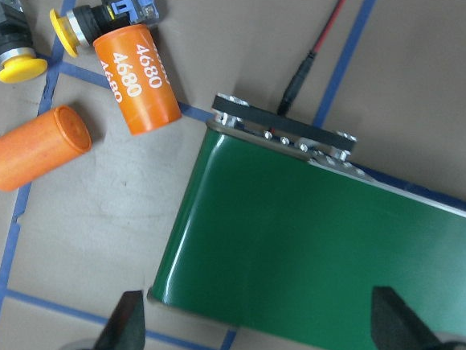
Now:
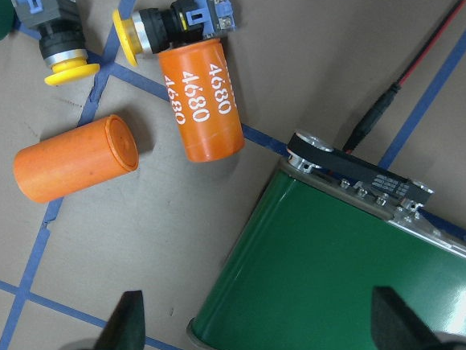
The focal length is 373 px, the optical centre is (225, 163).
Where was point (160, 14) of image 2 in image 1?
[90, 9]
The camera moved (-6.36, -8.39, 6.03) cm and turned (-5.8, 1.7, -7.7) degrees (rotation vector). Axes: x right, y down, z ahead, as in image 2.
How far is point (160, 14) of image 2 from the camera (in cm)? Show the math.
In image 1: (90, 9)
Lens distortion: small
With the camera's turn undone = (90, 9) rotated by (5.8, -1.7, 7.7) degrees = (96, -58)
Disparity in y = -58 − 14 = -72 px
Pixels from centre = -58 − 163 = -221 px
Depth = (focal length × move down − pixels from centre × move ahead) / disparity = (373 × (-8.39) − (-221) × 6.03) / (-72) = (-3129.47 − (-1332.63)) / (-72) = -1796.84 / (-72) = 25.0 cm
